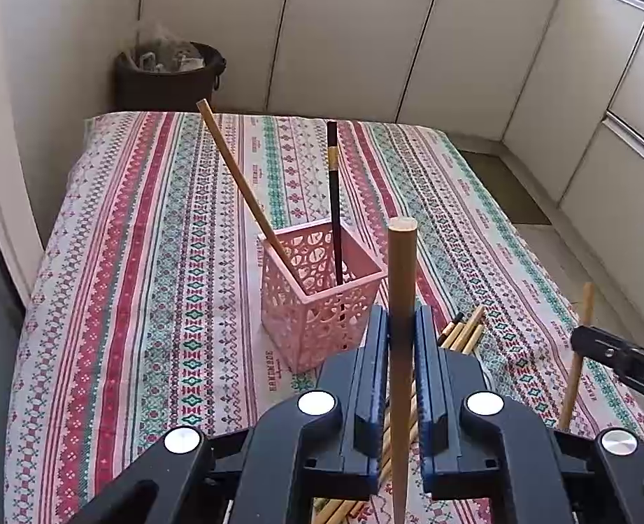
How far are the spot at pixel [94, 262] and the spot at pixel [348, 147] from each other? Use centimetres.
41
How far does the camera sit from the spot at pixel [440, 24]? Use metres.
1.06
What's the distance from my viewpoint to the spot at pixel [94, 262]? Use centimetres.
41
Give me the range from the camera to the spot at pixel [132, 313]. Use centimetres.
38
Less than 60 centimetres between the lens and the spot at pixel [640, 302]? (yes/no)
No
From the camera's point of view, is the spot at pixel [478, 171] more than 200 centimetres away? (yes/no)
No
